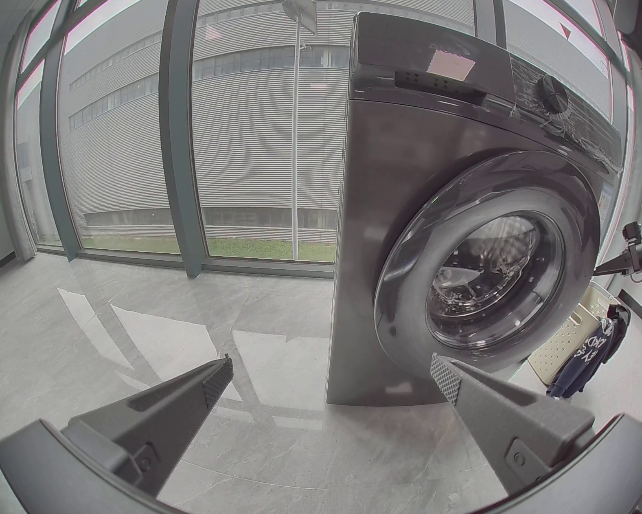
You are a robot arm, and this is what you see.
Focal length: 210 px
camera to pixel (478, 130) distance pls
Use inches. 8.0
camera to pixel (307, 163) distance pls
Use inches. 37.1
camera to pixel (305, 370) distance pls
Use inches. 26.2
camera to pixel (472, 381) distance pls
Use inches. 2.5
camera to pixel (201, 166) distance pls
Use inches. 38.3
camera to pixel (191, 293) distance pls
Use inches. 39.2
